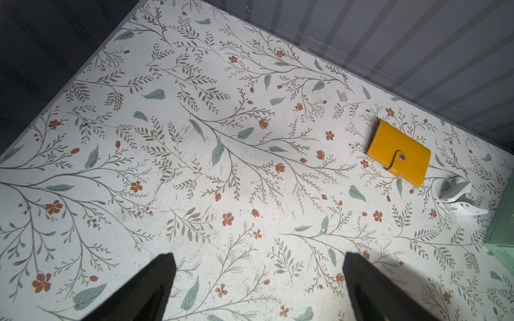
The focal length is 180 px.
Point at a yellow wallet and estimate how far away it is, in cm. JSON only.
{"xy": [404, 156], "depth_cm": 30.3}
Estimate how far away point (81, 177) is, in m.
0.232
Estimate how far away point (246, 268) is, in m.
0.235
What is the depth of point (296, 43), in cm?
38.7
